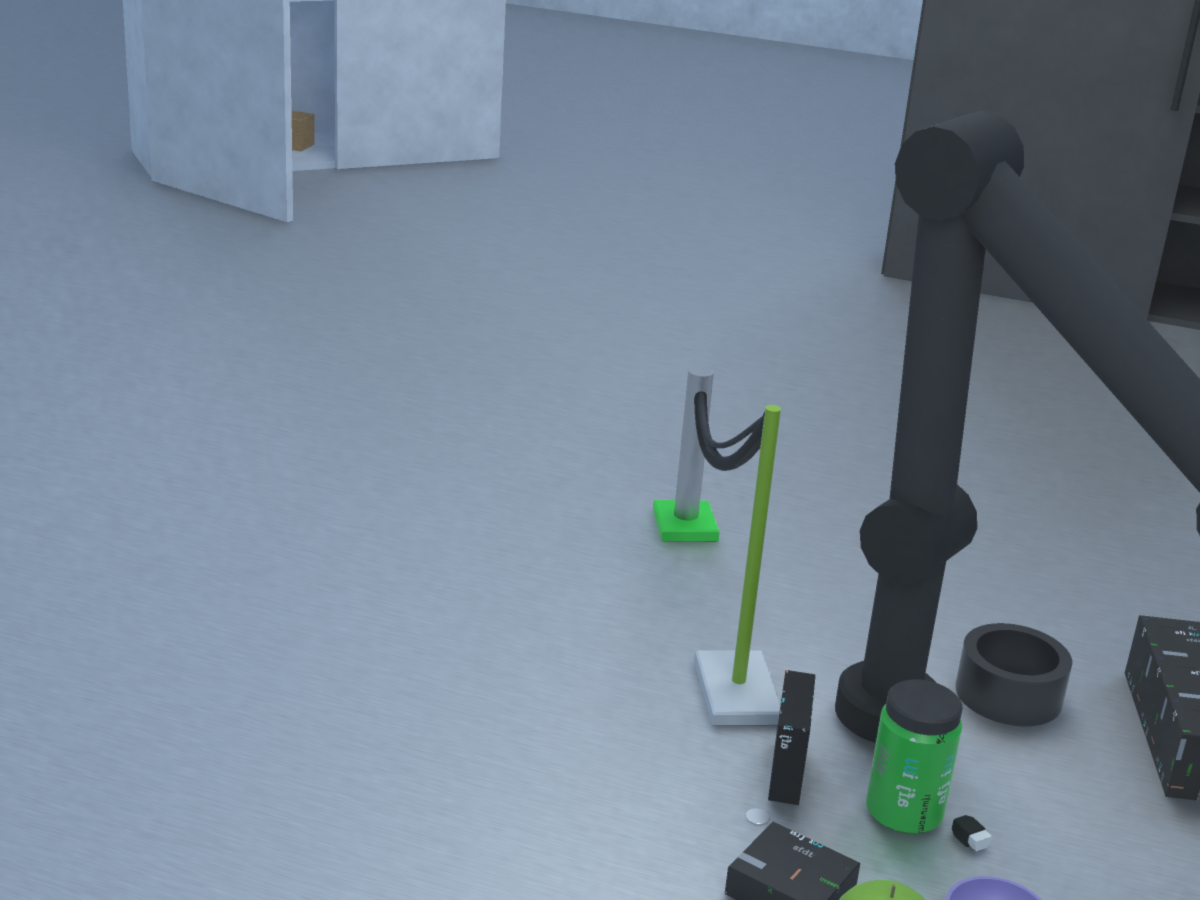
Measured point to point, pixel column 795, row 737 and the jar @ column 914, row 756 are 0.1 m apart.
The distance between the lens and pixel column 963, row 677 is 1.5 m.
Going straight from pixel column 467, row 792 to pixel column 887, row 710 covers 0.4 m.
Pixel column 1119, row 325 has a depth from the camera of 1.2 m.
